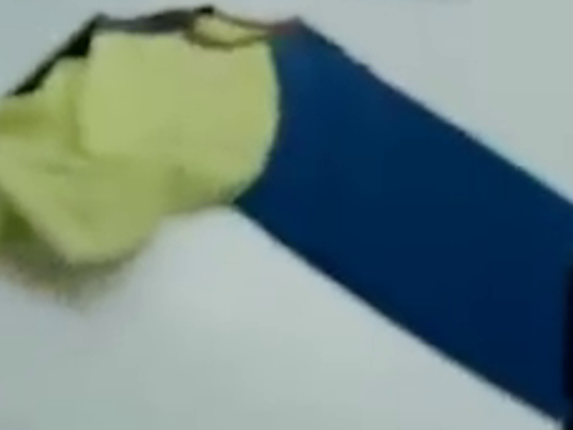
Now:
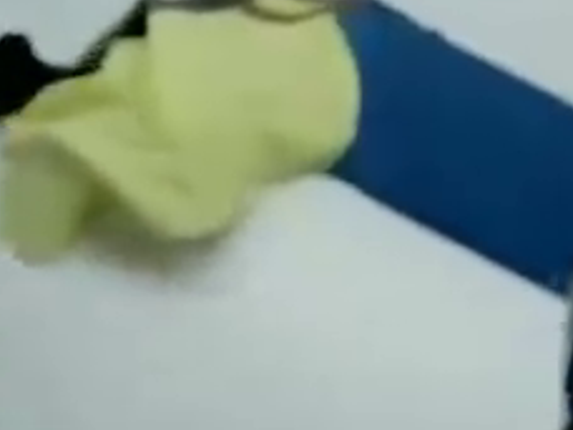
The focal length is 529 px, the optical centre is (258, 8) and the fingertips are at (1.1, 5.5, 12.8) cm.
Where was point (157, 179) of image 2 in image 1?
[66, 204]
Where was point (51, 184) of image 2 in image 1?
out of view
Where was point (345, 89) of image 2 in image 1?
[263, 121]
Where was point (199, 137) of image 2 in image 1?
[115, 164]
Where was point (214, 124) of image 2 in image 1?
[131, 151]
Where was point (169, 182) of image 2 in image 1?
[77, 208]
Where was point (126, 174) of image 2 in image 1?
[36, 198]
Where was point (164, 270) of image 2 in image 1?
[69, 295]
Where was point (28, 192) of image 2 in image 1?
out of view
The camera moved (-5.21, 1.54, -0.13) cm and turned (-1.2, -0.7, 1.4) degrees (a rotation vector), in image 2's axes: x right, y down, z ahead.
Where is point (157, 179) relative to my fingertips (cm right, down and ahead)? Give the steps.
Same point in image 1: (66, 204)
Lens distortion: too large to triangulate
Depth by eye ≈ 28.7 cm
Right of the camera ≈ -5.8 cm
Down from the camera ≈ 9.8 cm
Offset = (right, down, depth) - fingertips = (-5.8, 9.8, 28.7) - (1.1, 5.5, 12.8) = (-6.9, 4.3, 15.9) cm
Would closing now pinch that exact spot? no
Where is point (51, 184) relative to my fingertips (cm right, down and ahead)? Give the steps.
Same point in image 1: out of view, so can't triangulate
Depth by eye ≈ 31.3 cm
Right of the camera ≈ -13.6 cm
Down from the camera ≈ 11.5 cm
Offset = (right, down, depth) - fingertips = (-13.6, 11.5, 31.3) - (1.1, 5.5, 12.8) = (-14.7, 6.0, 18.5) cm
Would closing now pinch that exact spot? no
